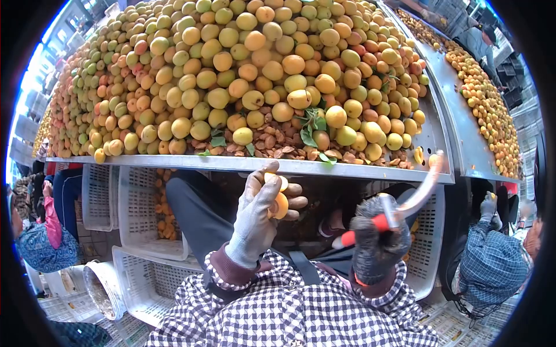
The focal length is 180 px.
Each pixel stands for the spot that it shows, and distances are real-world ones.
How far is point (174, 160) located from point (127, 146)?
0.17 metres

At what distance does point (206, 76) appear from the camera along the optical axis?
311mm

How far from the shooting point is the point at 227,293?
0.791 feet

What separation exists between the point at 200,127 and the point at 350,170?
0.32 m

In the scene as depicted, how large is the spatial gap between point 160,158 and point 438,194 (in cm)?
98.8

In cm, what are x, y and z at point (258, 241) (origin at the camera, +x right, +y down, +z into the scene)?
(-2.6, 9.2, 23.5)

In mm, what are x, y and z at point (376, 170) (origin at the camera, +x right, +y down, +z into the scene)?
(210, -12, 337)

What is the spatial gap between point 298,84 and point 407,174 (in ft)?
1.06

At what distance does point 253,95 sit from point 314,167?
0.616 ft

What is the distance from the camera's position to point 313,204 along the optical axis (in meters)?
0.75

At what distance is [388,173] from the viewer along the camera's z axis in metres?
0.33

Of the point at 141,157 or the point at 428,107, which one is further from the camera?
the point at 428,107

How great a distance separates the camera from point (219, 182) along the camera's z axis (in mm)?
800

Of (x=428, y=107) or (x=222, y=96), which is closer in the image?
(x=222, y=96)

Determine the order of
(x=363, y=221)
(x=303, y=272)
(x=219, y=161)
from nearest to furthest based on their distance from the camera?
(x=363, y=221)
(x=303, y=272)
(x=219, y=161)

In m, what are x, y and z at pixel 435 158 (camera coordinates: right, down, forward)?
(0.467, -0.054, 0.367)

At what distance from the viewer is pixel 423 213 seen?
2.027 feet

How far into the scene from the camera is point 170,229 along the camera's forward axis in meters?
0.72

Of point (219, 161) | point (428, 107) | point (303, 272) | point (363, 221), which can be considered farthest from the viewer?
point (428, 107)

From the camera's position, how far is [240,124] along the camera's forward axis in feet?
1.16

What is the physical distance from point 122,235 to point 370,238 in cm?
81.7

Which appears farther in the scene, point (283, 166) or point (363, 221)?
point (283, 166)

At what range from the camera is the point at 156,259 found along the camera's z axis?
465 millimetres
